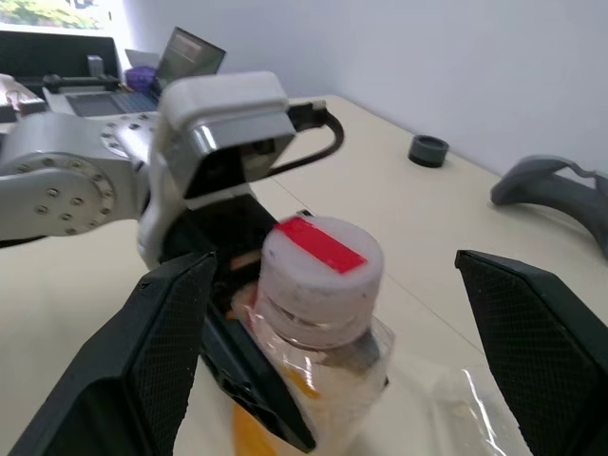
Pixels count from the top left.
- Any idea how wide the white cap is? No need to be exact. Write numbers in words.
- Thirty-five millimetres.
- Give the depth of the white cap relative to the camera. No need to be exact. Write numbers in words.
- One hundred four millimetres.
